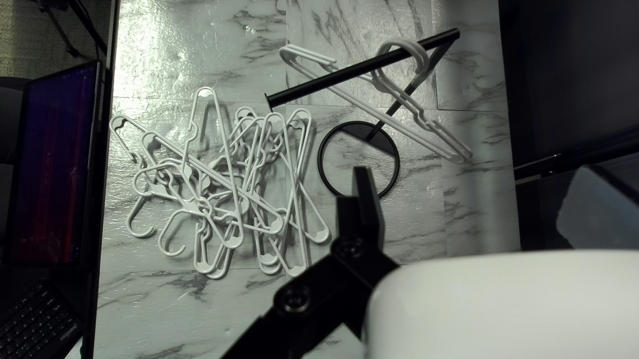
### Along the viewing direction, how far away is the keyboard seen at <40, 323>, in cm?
73.3 centimeters

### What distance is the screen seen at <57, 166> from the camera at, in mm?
618 millimeters

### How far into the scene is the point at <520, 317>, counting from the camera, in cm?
6.4 centimeters

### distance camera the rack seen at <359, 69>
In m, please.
0.335 meters

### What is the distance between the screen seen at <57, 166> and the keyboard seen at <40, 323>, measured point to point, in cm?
36.1 centimeters

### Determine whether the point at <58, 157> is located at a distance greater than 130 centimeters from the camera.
no

